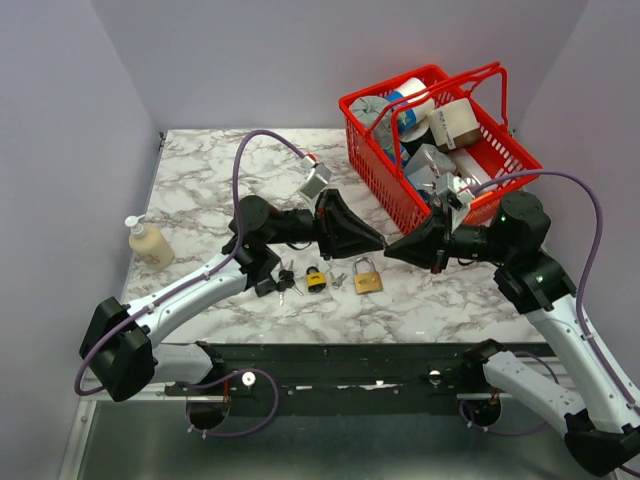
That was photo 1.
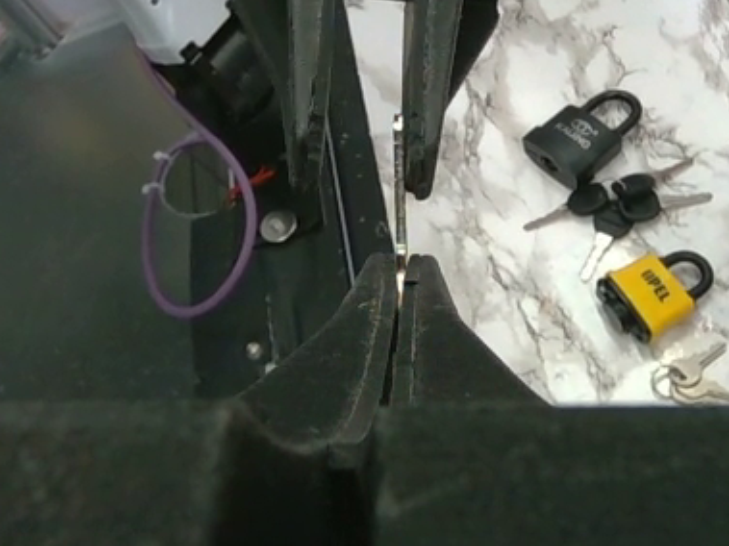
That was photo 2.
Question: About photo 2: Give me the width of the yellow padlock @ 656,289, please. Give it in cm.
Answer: 4.4 centimetres

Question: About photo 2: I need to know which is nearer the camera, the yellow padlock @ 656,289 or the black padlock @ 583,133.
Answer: The yellow padlock

